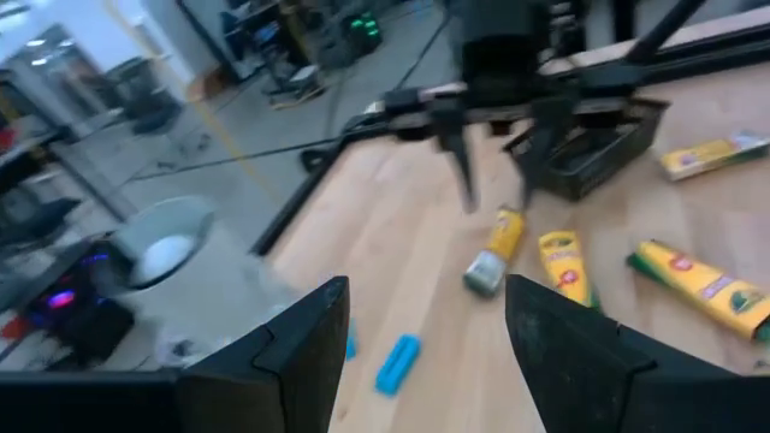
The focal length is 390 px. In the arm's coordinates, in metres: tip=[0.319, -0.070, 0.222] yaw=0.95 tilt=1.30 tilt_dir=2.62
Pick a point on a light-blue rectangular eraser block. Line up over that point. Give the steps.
Light-blue rectangular eraser block: pixel (400, 363)
Going straight down, the gripper lands: below the picture
Offset right in the picture ~ -0.077 m
Offset up in the picture ~ 0.130 m
Picture right, in the arm's axes = (cos(yaw), sin(yaw)) = (cos(0.95), sin(0.95)) = (0.582, 0.813)
Picture up, in the arm's axes = (-sin(yaw), cos(yaw)) = (-0.813, 0.582)
Move = offset right * picture right + offset up * picture up = -0.077 * (0.582, 0.813) + 0.130 * (-0.813, 0.582) = (-0.151, 0.013) m
Target = tip + move = (0.319, -0.070) + (-0.151, 0.013) = (0.168, -0.057) m
Distance to move = sqrt((-0.151)**2 + 0.013**2) = 0.152 m
Lined up before moving (within 0.02 m)? 0.152 >= 0.02, so no
